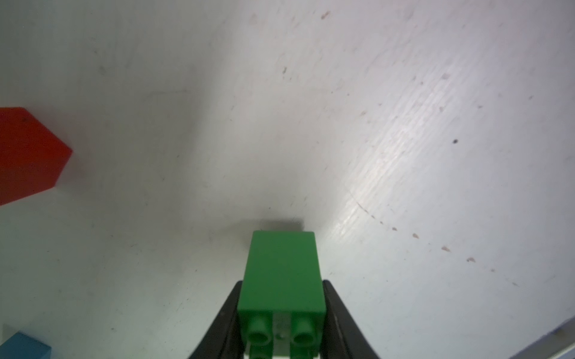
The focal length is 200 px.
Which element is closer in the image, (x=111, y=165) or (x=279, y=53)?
(x=279, y=53)

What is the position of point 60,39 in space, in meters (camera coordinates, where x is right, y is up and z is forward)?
(-0.107, 0.061, 0.096)

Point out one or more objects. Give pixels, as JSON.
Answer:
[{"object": "dark green brick", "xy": [282, 267]}]

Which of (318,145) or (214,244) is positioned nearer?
(318,145)

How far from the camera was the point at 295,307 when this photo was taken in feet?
0.24

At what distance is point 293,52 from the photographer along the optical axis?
0.09 metres

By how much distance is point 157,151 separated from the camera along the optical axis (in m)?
0.11

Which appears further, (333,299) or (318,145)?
(318,145)

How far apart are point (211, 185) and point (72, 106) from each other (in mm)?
81

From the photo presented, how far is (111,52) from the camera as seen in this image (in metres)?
0.10

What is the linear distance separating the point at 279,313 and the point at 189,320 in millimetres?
118

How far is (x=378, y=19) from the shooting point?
0.266ft

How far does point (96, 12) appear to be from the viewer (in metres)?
0.09

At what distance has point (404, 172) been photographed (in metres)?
0.10

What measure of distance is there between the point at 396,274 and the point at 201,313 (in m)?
0.14

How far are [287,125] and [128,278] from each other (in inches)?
5.93

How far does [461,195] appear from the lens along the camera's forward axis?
0.10 metres

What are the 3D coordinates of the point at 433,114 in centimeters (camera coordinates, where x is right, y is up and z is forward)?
(6.7, 2.6, 9.0)
